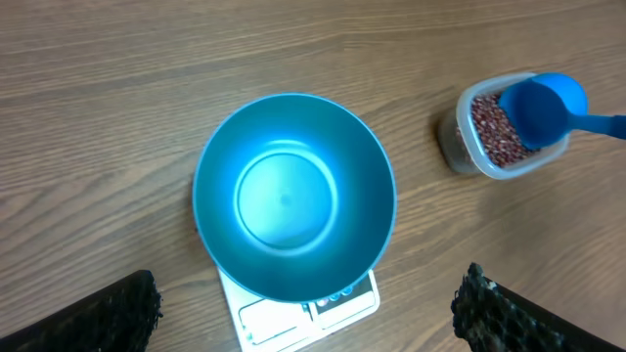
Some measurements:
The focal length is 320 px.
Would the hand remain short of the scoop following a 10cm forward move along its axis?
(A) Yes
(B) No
A
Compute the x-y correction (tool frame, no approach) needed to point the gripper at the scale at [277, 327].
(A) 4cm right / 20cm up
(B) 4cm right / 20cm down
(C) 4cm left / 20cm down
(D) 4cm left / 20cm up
C
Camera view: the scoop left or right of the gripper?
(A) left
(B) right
B
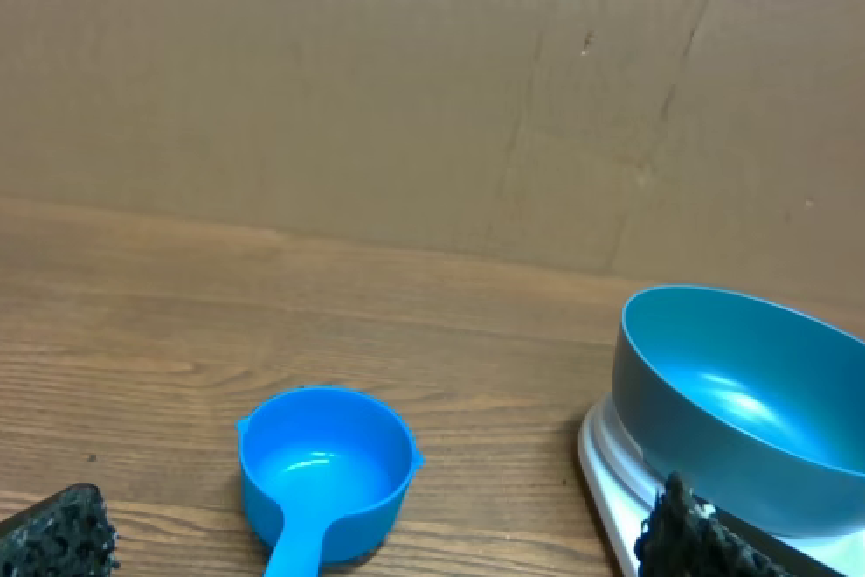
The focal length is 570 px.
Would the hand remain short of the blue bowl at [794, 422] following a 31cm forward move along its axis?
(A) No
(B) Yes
A
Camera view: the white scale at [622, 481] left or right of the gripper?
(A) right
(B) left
A
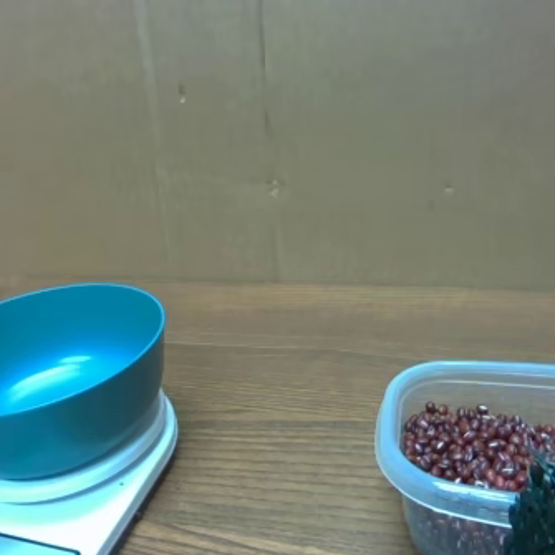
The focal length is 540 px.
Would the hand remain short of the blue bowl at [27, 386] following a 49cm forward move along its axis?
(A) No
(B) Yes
A
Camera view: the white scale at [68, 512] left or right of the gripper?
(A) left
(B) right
A
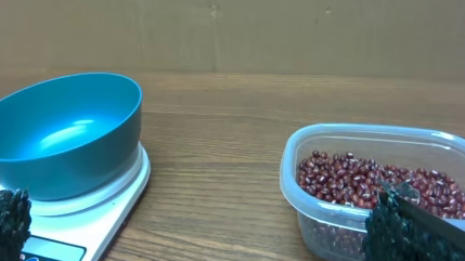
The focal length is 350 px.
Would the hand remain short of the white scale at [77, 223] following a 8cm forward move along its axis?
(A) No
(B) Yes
B
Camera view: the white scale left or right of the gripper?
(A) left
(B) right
A
